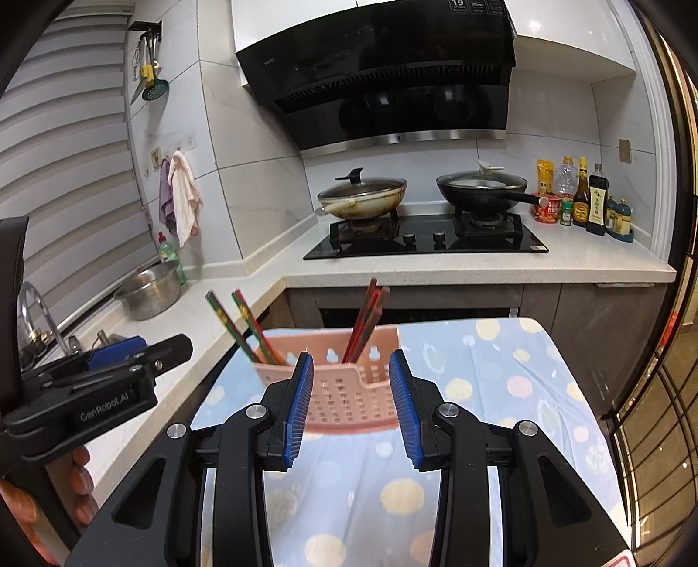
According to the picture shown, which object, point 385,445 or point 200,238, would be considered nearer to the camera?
point 385,445

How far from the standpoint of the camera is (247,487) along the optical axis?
0.159 ft

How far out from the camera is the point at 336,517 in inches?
9.59

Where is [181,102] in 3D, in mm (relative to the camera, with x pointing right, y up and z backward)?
(-541, 609, -574)

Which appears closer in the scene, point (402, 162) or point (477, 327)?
point (477, 327)

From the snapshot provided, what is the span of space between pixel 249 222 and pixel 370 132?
1.942 feet

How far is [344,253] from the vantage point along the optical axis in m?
0.831

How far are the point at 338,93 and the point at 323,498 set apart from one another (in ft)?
3.666

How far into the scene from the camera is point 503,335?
18.40 inches

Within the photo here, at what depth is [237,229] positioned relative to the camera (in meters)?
0.779

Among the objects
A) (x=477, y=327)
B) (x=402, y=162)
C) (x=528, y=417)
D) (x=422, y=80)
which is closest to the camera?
(x=528, y=417)

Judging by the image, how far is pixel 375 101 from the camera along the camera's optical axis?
2.695 ft

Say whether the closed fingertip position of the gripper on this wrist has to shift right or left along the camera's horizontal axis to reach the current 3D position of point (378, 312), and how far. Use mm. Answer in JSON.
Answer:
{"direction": "right", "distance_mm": 25}

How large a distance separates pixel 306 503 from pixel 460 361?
0.341 metres

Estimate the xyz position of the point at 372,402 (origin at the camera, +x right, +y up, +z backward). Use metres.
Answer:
(0.028, -0.141, -0.329)

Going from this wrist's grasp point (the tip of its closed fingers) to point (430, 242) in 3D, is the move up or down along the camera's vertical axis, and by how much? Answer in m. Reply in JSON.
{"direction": "up", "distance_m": 0.190}

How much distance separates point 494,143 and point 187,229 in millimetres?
1202

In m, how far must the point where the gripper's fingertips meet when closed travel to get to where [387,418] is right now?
0.265

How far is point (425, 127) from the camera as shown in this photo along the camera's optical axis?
0.882 m

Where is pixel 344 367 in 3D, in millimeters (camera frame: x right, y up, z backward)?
(-7, -83, -292)

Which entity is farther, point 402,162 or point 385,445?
point 402,162

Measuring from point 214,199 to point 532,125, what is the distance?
1253 millimetres

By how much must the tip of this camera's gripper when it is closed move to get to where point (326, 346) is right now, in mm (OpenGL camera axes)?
(-34, -35, -230)

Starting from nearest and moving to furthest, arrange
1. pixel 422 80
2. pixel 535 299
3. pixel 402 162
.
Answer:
pixel 535 299, pixel 422 80, pixel 402 162

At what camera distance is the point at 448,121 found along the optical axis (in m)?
0.831

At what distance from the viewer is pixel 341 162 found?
1126 mm

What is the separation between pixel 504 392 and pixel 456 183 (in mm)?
664
